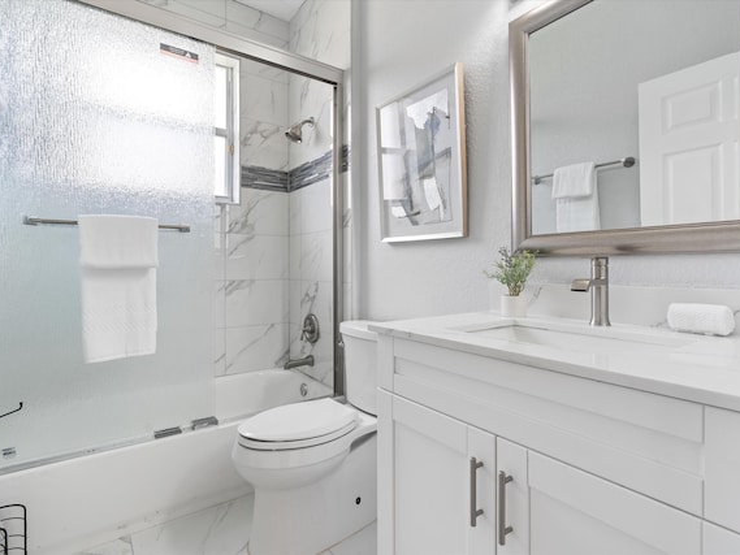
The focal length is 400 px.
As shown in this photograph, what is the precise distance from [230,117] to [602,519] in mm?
2623

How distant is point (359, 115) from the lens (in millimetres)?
2083

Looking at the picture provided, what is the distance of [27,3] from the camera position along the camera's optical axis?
1.41m

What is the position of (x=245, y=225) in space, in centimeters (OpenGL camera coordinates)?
(-79, 33, -255)

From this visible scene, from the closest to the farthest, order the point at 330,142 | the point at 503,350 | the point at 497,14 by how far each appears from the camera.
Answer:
the point at 503,350 → the point at 497,14 → the point at 330,142

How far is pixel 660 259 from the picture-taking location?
3.39ft

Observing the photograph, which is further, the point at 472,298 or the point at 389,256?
the point at 389,256

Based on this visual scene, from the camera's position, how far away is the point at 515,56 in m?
1.31

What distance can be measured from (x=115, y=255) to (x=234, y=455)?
0.86 metres

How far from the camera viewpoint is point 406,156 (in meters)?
1.77

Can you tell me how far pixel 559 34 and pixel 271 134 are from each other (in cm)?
190

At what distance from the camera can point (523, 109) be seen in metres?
1.30

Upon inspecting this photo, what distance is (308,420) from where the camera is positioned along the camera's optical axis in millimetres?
1539

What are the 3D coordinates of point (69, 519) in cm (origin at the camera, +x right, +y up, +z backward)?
(-105, -85, -140)

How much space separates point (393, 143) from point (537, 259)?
0.89 meters

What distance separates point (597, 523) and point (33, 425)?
68.9 inches

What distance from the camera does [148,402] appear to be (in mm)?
1649

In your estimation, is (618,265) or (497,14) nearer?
(618,265)

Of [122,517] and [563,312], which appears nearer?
[563,312]

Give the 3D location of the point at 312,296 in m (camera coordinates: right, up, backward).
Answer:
(-0.35, -0.12, -2.44)

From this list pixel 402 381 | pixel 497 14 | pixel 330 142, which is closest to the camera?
pixel 402 381

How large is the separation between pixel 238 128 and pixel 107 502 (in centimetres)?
206

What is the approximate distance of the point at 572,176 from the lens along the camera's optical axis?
1.20 meters
